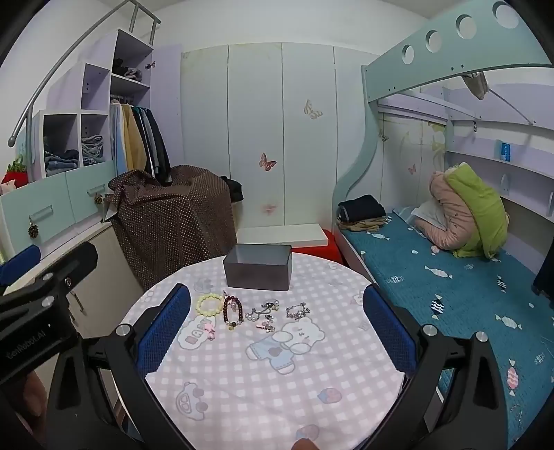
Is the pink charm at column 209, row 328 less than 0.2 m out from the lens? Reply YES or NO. NO
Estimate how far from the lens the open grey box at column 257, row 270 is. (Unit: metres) about 0.44 m
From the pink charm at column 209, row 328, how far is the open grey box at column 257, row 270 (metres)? about 0.16 m
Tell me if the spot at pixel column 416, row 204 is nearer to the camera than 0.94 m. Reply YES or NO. NO
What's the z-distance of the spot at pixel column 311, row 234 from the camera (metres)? about 1.48 m
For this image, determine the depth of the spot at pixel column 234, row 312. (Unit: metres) about 0.40 m
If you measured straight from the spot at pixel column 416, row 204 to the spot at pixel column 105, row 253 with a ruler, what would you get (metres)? about 2.24 m
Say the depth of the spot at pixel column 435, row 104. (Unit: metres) about 1.25 m
